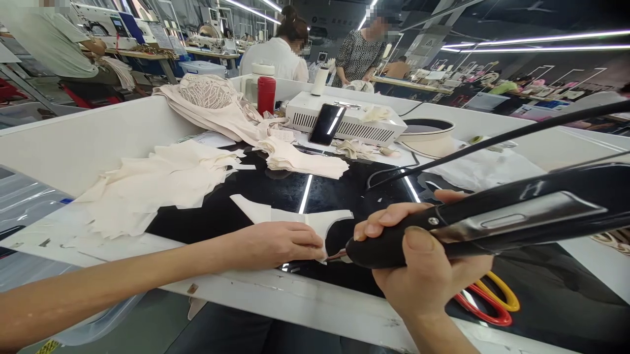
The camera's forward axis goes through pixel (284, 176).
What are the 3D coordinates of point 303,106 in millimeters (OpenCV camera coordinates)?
(63, -306, 503)

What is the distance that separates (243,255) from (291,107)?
1.769 feet

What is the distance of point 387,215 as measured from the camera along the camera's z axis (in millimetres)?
131

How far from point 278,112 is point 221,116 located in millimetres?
319

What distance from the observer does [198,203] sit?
0.915 ft

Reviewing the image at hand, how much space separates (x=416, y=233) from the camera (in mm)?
99

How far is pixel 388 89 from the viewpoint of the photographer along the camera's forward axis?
2.552 m

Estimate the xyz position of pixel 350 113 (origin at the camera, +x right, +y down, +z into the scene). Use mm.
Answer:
(237, -305, 548)

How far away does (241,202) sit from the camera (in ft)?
0.940

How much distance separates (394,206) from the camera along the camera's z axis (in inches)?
5.34

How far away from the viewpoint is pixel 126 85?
1567 mm

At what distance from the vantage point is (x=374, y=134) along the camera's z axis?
0.508 metres

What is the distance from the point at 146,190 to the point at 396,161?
0.677 m

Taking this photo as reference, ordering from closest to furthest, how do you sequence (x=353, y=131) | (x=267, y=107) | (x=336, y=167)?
(x=336, y=167), (x=353, y=131), (x=267, y=107)

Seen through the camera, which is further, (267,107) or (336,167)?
(267,107)

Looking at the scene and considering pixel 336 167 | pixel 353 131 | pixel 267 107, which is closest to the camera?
pixel 336 167

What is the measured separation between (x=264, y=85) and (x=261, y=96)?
43 mm

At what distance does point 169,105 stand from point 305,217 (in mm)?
443

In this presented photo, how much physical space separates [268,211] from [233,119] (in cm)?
34.1

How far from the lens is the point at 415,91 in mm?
2674

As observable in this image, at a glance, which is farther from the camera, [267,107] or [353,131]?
[267,107]

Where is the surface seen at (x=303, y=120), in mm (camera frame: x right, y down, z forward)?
(68, -265, 542)
